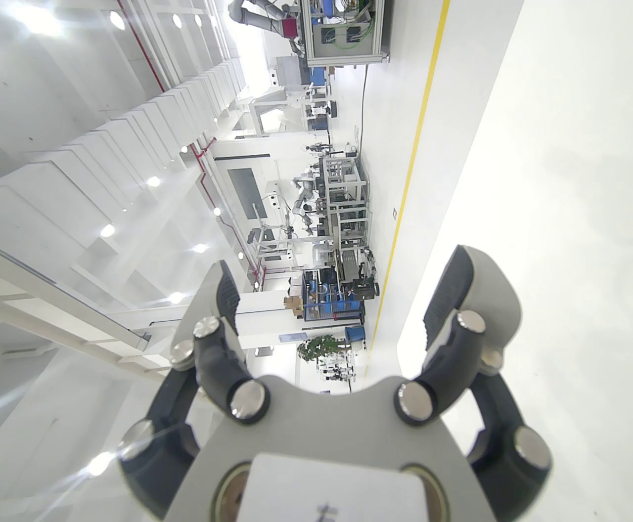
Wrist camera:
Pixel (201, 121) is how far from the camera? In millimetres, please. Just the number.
4781
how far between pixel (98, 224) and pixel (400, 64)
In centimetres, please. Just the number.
478.0
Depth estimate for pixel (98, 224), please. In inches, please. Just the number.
135.7
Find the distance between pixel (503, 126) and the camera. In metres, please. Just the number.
0.264
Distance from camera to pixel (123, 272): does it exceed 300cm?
yep
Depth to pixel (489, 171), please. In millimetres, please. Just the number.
292
